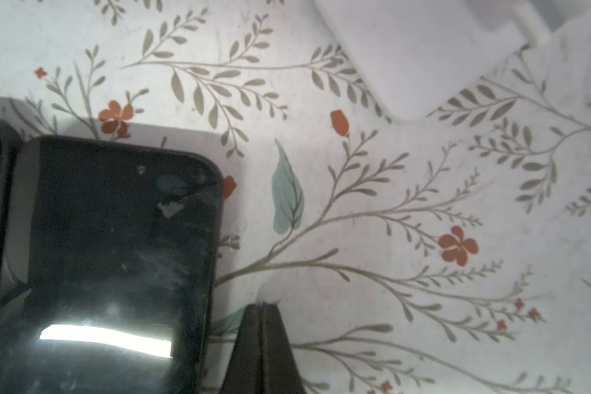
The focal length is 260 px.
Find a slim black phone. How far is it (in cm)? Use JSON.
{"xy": [97, 332], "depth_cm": 8.7}
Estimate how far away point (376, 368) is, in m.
0.10
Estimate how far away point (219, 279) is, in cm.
9.9
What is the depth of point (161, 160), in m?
0.09
